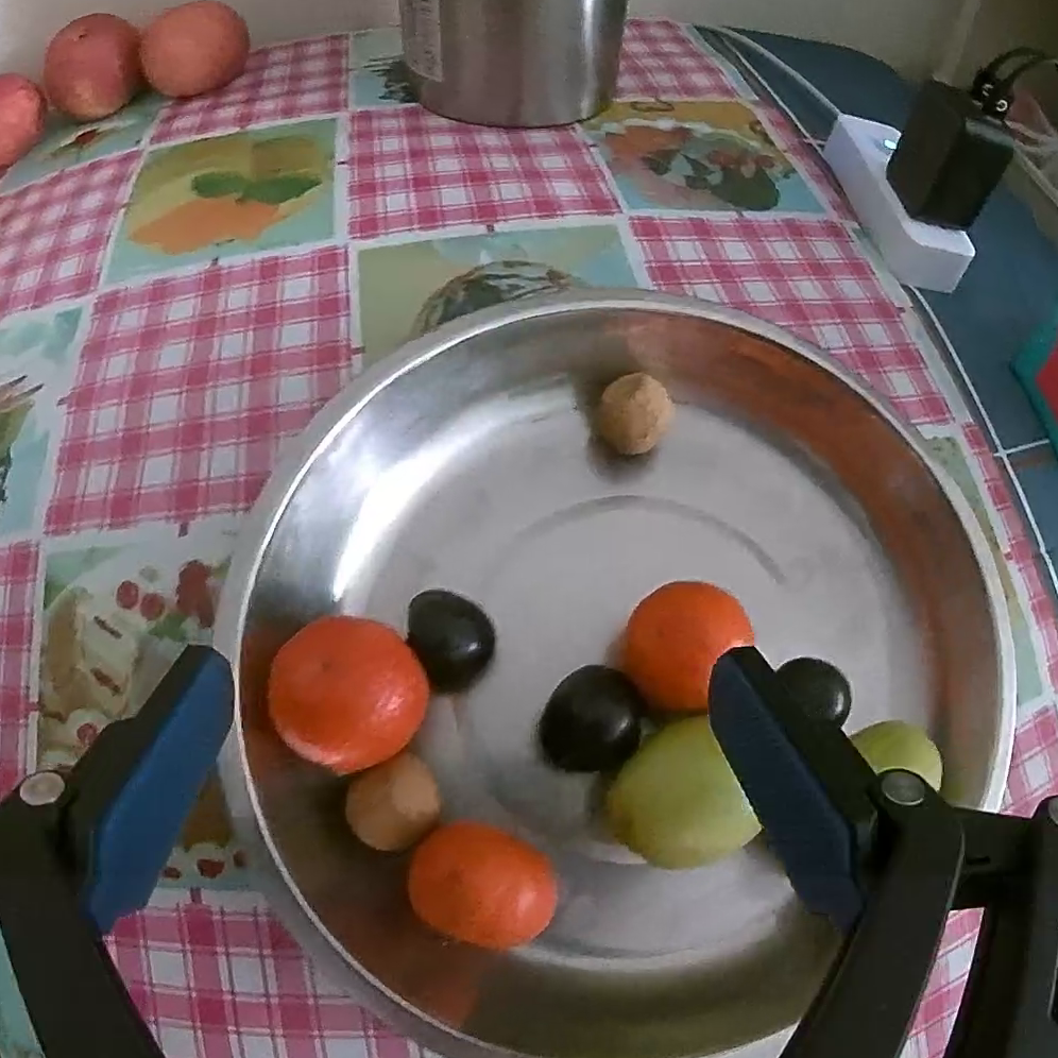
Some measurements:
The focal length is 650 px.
Say the depth of the small brown fruit near column 631, row 420.
A) 2.0 cm
B) 20.3 cm
C) 9.4 cm
D) 4.4 cm
B) 20.3 cm
Teleop here, how wide is the small brown fruit near column 631, row 420 so I can set the jaws?
A) 2.4 cm
B) 5.0 cm
A) 2.4 cm
What is the true 3D distance from the round steel bowl near column 455, row 467 to the small brown fruit near column 631, row 420?
A) 5.9 cm
B) 3.2 cm
C) 1.8 cm
D) 10.6 cm
A) 5.9 cm
Say the depth of the round steel bowl.
A) 21.1 cm
B) 3.6 cm
C) 6.5 cm
D) 11.7 cm
A) 21.1 cm
